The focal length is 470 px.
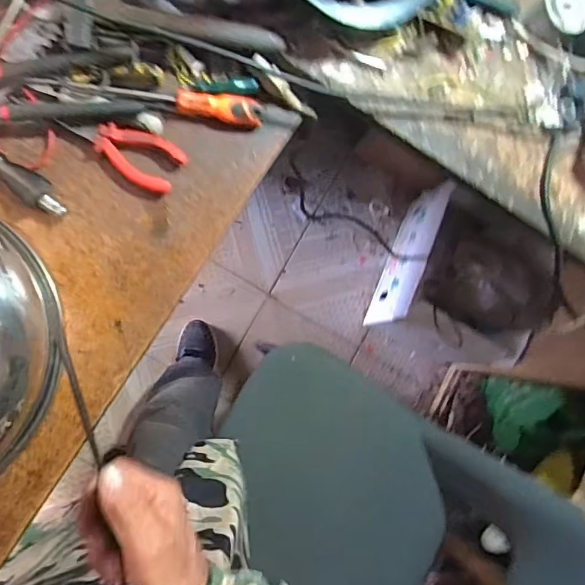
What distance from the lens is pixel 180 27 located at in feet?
1.58

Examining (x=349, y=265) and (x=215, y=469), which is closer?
(x=215, y=469)

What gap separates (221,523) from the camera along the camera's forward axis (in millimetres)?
538

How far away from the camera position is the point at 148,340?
0.49 meters

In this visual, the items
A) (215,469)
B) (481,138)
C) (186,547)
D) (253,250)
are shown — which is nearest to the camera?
(186,547)

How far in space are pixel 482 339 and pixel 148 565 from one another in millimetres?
1190

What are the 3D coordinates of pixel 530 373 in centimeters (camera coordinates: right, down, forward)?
(58.3, 19.8, 116.3)

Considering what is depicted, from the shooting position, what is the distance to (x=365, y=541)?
113.5 cm

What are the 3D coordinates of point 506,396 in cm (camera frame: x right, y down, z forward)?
(57.1, 27.7, 126.8)

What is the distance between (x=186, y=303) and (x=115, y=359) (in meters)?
0.81

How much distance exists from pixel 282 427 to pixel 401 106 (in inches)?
36.80

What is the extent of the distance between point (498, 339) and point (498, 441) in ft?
0.86

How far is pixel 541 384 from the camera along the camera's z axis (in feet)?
3.74

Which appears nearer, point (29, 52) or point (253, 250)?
point (29, 52)

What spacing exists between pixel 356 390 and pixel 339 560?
43.7 cm

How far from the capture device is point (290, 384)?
1250mm

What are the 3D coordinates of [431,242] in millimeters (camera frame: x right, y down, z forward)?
(342, -122, 1170)

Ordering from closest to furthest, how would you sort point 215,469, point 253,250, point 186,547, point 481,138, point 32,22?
point 186,547 < point 32,22 < point 481,138 < point 215,469 < point 253,250

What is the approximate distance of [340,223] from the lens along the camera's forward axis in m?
1.44

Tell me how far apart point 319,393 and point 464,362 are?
49.0 cm

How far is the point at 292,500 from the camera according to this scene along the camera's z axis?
49.44 inches

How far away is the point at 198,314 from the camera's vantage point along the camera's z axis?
4.225 ft
